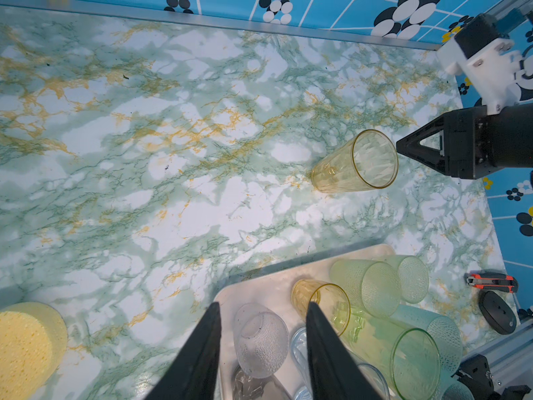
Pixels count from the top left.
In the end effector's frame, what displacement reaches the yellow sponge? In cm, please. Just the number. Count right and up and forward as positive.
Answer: (-28.9, -18.5, +8.8)
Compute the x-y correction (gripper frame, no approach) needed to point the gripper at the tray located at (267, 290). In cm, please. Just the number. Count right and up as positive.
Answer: (+1.2, -23.3)
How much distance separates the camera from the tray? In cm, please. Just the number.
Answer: 38.2
